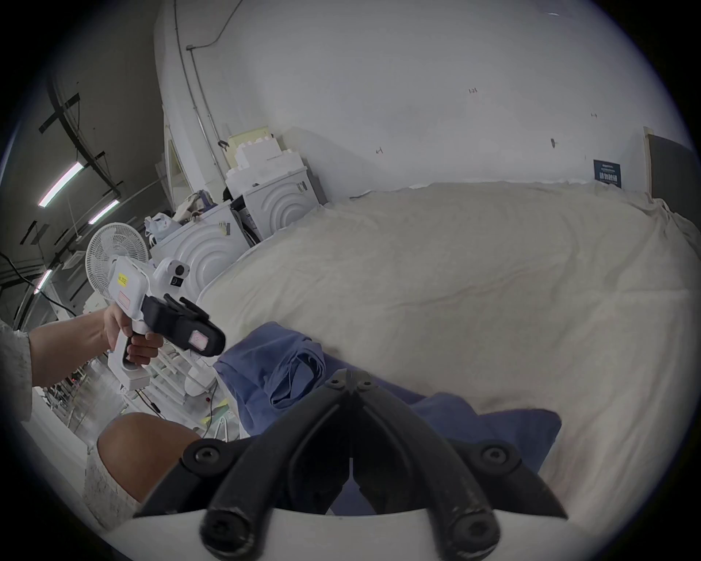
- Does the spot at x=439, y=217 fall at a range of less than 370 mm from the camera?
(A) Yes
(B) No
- (B)
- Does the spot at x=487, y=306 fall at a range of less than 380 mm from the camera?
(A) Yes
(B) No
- (A)
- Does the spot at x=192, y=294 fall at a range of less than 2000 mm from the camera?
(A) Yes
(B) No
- (A)
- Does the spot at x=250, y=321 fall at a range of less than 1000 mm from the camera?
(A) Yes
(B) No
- (A)
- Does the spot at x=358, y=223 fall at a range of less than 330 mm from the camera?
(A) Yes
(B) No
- (B)
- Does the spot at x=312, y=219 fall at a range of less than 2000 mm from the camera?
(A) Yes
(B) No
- (A)
